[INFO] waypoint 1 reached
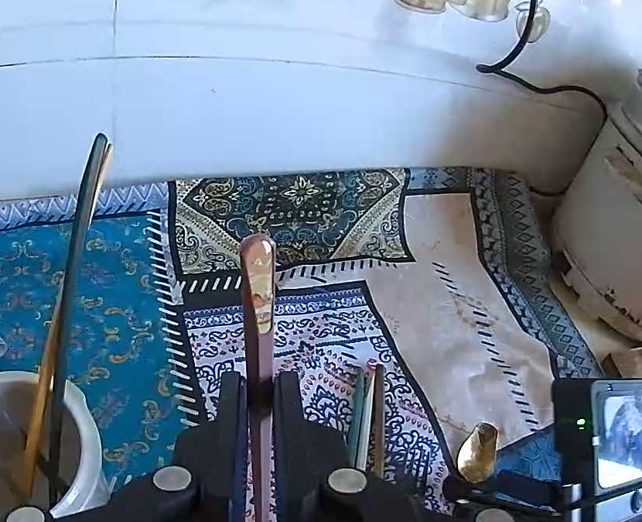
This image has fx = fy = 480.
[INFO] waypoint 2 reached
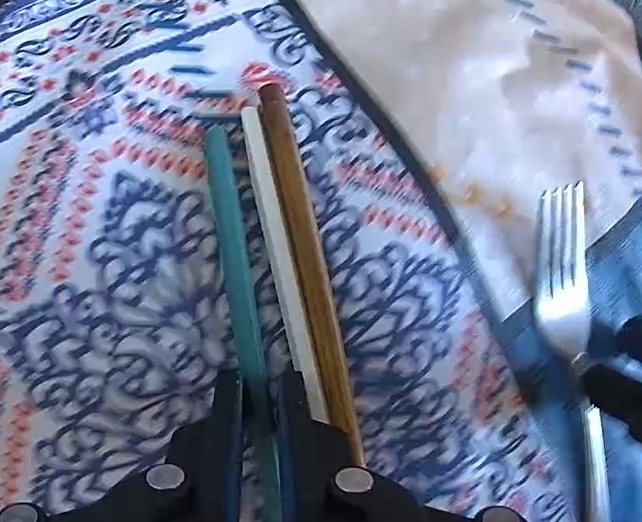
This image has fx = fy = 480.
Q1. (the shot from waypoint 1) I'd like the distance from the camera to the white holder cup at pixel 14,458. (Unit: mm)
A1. 193 mm.

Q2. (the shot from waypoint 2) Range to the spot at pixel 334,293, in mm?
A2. 132 mm.

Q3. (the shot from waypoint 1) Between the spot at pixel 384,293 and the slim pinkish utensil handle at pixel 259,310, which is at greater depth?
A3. The spot at pixel 384,293.

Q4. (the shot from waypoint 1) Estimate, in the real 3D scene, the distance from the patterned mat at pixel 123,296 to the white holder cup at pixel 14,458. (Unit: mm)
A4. 186 mm.

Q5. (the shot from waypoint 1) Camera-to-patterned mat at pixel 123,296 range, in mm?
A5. 363 mm.

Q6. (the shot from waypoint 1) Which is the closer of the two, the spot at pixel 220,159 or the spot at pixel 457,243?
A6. The spot at pixel 220,159.

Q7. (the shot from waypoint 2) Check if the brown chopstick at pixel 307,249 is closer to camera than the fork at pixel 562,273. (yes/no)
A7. Yes.

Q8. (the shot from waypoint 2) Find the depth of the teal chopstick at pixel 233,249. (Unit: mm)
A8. 128 mm.

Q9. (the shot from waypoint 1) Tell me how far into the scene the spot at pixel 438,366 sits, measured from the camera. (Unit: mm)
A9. 395 mm.

